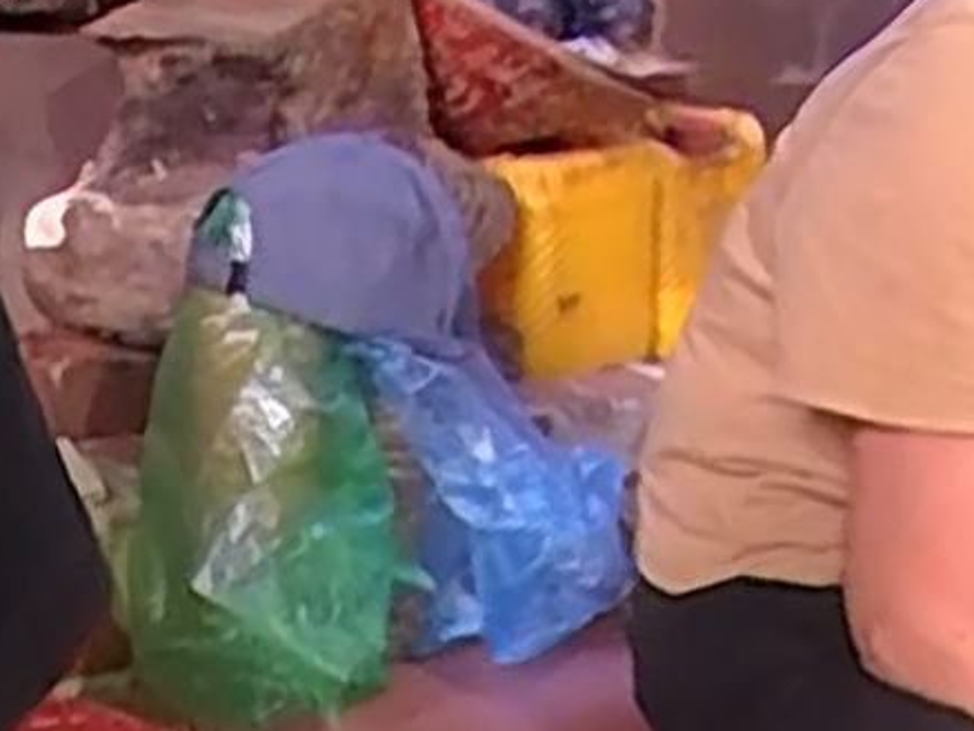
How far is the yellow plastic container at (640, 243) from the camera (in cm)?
151.0
